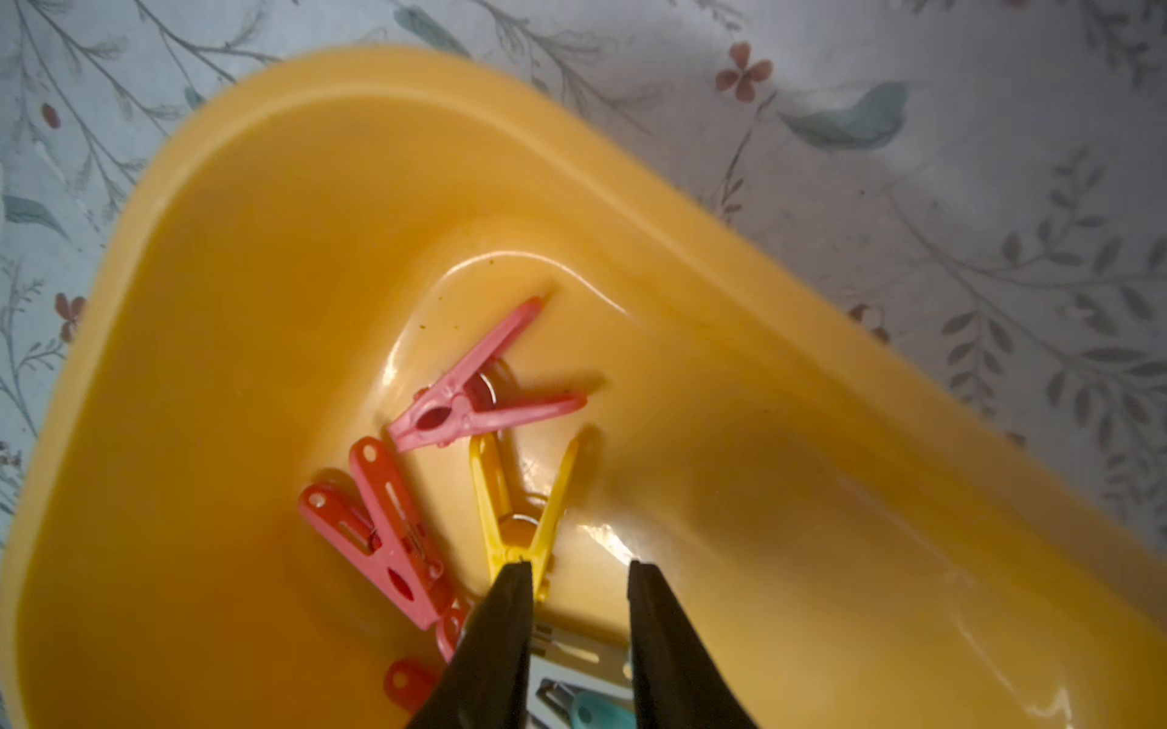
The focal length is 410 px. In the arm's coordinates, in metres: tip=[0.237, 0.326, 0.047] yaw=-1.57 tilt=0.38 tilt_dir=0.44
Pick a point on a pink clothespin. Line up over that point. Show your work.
Pink clothespin: pixel (476, 409)
Spot straight below the gripper: (596, 527)
Offset right in the image ≈ -0.032 m
Offset up in the image ≈ 0.035 m
Image right, in the arm's axes = (cos(yaw), sin(yaw)) = (cos(-1.57), sin(-1.57)) = (0.001, -1.000)
Image up, in the arm's axes = (-sin(yaw), cos(yaw)) = (1.000, 0.001)
Move = offset right · image right + offset up · image up = -0.032 · (0.001, -1.000) + 0.035 · (1.000, 0.001) = (0.035, 0.032) m
Target = tip + move = (0.237, 0.326) + (0.035, 0.032) = (0.272, 0.358) m
Length of the move = √(0.035² + 0.032²) = 0.047 m
Lined up to begin with (within 0.02 m)? 0.047 ≥ 0.02, so no
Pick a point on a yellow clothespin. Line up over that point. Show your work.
Yellow clothespin: pixel (551, 520)
Spot straight below the gripper: (596, 527)
Offset right in the image ≈ -0.011 m
Offset up in the image ≈ 0.006 m
Image right, in the arm's axes = (cos(yaw), sin(yaw)) = (cos(-1.57), sin(-1.57)) = (0.001, -1.000)
Image up, in the arm's axes = (-sin(yaw), cos(yaw)) = (1.000, 0.001)
Move = offset right · image right + offset up · image up = -0.011 · (0.001, -1.000) + 0.006 · (1.000, 0.001) = (0.006, 0.011) m
Target = tip + move = (0.237, 0.326) + (0.006, 0.011) = (0.243, 0.337) m
Length of the move = √(0.006² + 0.011²) = 0.013 m
Lined up to begin with (within 0.02 m)? 0.013 < 0.02, so yes
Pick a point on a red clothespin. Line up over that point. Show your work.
Red clothespin: pixel (379, 536)
Spot straight below the gripper: (596, 527)
Offset right in the image ≈ -0.064 m
Offset up in the image ≈ -0.003 m
Image right, in the arm's axes = (cos(yaw), sin(yaw)) = (cos(-1.57), sin(-1.57)) = (0.001, -1.000)
Image up, in the arm's axes = (-sin(yaw), cos(yaw)) = (1.000, 0.001)
Move = offset right · image right + offset up · image up = -0.064 · (0.001, -1.000) + (-0.003) · (1.000, 0.001) = (-0.003, 0.064) m
Target = tip + move = (0.237, 0.326) + (-0.003, 0.064) = (0.234, 0.390) m
Length of the move = √((-0.003)² + 0.064²) = 0.064 m
Lined up to begin with (within 0.02 m)? 0.064 ≥ 0.02, so no
